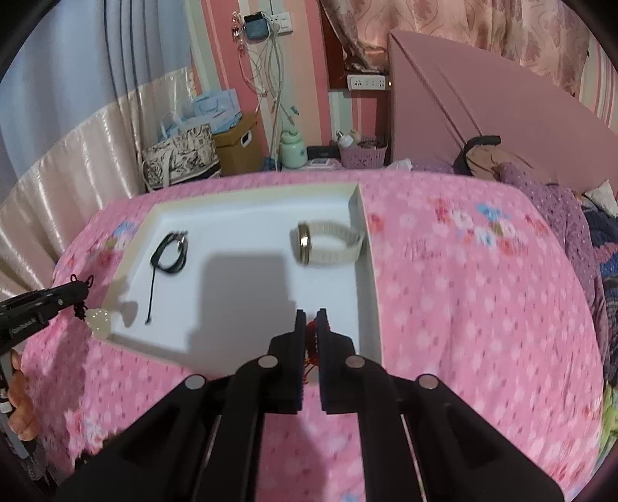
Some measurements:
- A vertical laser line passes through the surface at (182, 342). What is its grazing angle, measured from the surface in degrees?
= 89
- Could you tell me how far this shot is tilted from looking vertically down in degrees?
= 39
